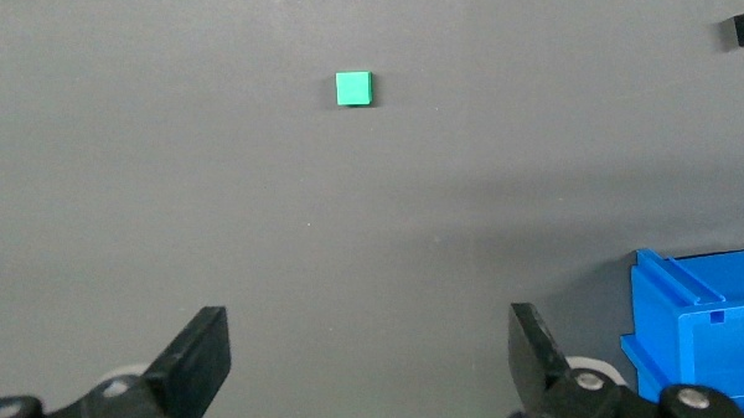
(1) Would pushing the green cube seen at x=354, y=84 toward the gripper mean moving it rightward in the camera's view?
(A) no
(B) yes
Solution: B
(2) A puck slides from the blue bin seen at x=712, y=314 horizontally toward the right border of the image. Will it go over the image's central vertical line?
(A) yes
(B) no
Solution: B
(3) Which side of the image centre is crowded by the blue bin seen at x=712, y=314, left or right?
(A) right
(B) left
Solution: A
